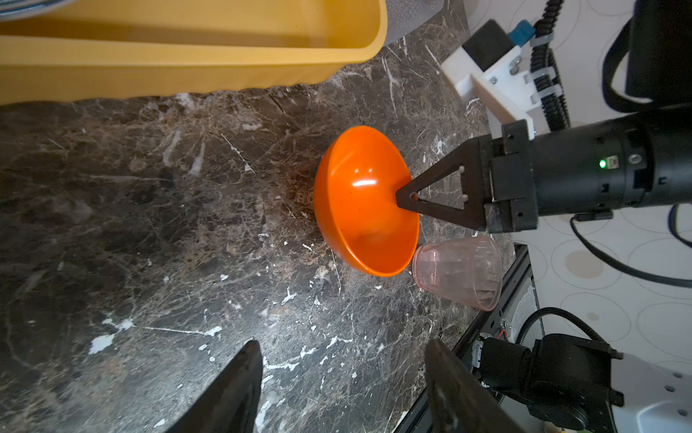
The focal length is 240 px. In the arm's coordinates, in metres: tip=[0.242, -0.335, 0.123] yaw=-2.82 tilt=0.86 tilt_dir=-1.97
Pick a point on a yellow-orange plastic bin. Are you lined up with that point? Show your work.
Yellow-orange plastic bin: pixel (102, 48)
Going straight down, the gripper lands at: (247, 307)
Error right in the image ~ -0.081 m
Error up in the image ~ 0.107 m
Image right, in the arm's axes = (cos(yaw), sin(yaw)) = (cos(-2.82), sin(-2.82)) = (-0.949, -0.316)
Image up, in the arm's axes = (-sin(yaw), cos(yaw)) = (0.316, -0.949)
Move = error right * image right + error up * image up = -0.081 * (-0.949, -0.316) + 0.107 * (0.316, -0.949) = (0.111, -0.076) m
Target = tip + move = (0.242, -0.335) + (0.111, -0.076) = (0.353, -0.411) m
Distance to move = sqrt(0.111**2 + (-0.076)**2) = 0.135 m
Lined up (within 0.02 m)? 0.135 >= 0.02, so no
